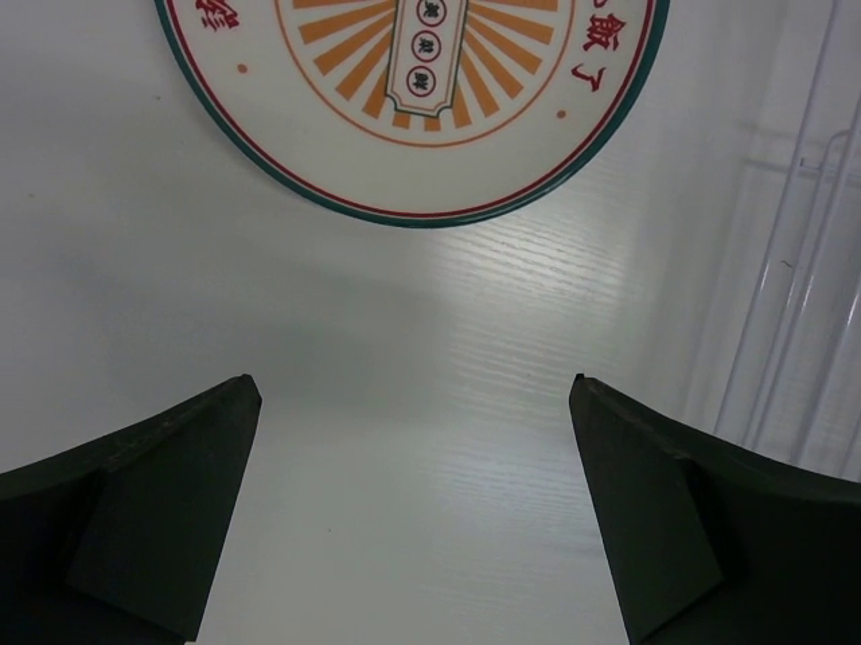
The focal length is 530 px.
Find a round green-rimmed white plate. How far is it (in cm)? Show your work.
Position in the image: (401, 113)
Opposite edges: (209, 113), (626, 113)
Size in pixels = 626 − 209 = 417 px
Actual size ≈ 16.8 cm
Depth = focal length × actual size ÷ size in pixels = 530 × 16.8 ÷ 417 = 21.4 cm
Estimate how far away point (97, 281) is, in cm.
22.8
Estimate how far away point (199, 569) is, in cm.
11.4
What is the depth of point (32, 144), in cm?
21.5
